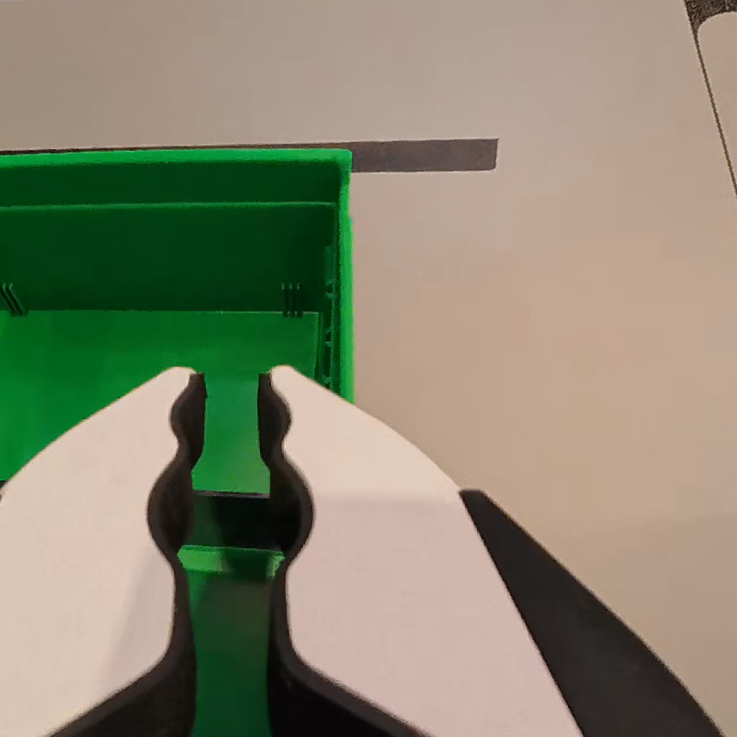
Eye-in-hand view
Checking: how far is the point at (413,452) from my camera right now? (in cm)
11

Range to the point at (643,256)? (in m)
0.40

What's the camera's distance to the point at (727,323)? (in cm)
38

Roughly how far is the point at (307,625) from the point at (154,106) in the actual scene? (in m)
0.45

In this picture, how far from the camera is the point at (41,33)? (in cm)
48

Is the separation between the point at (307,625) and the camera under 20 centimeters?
Yep.

